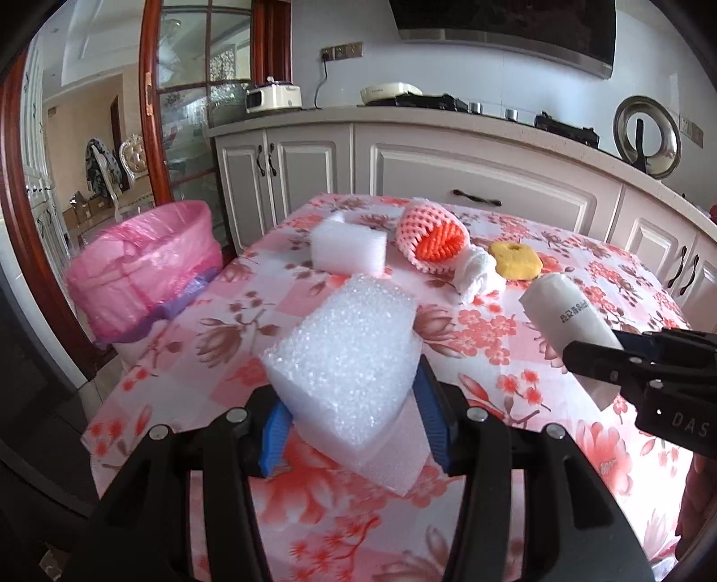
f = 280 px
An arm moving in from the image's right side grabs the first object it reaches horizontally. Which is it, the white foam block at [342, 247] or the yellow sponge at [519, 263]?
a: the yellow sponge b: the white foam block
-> a
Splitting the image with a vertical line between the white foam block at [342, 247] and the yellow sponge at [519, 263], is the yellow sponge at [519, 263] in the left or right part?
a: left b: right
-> b
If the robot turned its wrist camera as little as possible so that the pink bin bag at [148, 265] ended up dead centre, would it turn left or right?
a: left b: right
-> a
